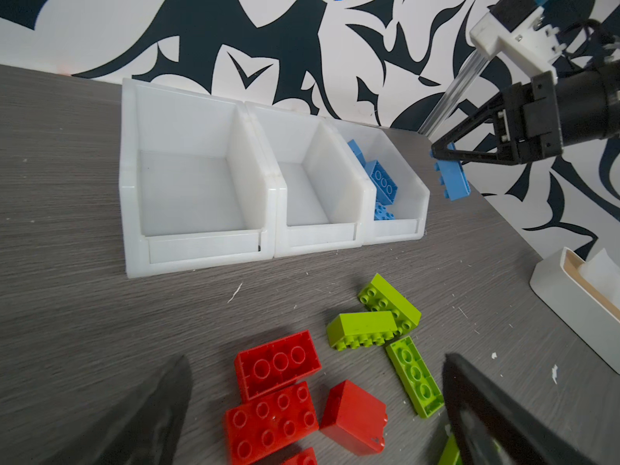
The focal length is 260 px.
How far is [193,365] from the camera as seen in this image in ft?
0.683

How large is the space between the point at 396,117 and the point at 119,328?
2.506 ft

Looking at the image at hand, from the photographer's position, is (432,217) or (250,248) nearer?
(250,248)

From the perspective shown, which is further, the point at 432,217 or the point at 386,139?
the point at 432,217

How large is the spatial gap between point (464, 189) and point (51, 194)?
42.3cm

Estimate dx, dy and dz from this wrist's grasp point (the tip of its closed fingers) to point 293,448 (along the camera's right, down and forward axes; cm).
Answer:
(-1.3, 10.4, 10.5)

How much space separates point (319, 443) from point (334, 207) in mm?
237

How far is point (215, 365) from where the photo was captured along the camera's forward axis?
21.3 cm

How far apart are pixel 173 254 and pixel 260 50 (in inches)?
15.92

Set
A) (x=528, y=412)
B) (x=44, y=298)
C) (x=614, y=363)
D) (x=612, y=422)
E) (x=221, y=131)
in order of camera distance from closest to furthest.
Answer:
(x=528, y=412)
(x=44, y=298)
(x=221, y=131)
(x=612, y=422)
(x=614, y=363)

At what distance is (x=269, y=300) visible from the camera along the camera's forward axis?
0.265 m

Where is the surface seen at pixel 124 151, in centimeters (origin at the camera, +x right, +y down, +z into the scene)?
(-14.4, -5.9, 20.2)

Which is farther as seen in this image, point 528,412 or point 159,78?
point 159,78

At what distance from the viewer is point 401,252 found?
39.5cm

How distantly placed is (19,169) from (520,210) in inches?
35.53

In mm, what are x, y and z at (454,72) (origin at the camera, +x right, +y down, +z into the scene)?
(407, -422, 710)

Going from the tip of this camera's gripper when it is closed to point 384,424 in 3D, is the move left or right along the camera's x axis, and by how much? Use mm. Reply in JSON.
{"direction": "right", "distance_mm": 59}

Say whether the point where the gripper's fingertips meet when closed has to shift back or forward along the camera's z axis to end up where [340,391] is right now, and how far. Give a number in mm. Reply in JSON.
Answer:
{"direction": "forward", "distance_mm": 119}

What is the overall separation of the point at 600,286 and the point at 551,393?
0.236m

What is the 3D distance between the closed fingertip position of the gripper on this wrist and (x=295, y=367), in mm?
138

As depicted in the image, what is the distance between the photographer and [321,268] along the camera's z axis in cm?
31.5

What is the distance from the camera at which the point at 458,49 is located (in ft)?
2.159

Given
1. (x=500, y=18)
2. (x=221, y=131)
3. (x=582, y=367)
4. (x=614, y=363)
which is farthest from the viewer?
(x=614, y=363)

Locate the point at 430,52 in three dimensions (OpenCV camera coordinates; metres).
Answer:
(0.300, -0.418, 0.626)

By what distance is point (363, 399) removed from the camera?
21.2 cm

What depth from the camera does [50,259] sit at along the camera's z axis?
0.696 ft

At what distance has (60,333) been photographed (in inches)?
7.45
